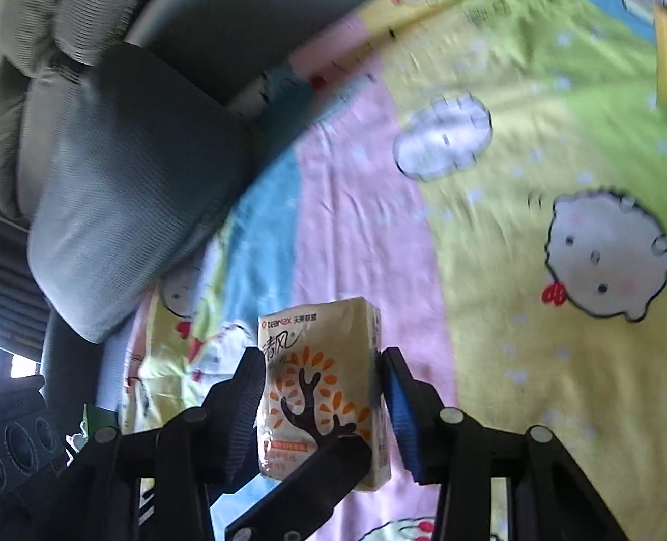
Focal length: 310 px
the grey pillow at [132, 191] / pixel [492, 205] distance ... 38.1 centimetres
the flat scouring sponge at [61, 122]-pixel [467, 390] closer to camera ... not in frame
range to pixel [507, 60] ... 17.3 centimetres
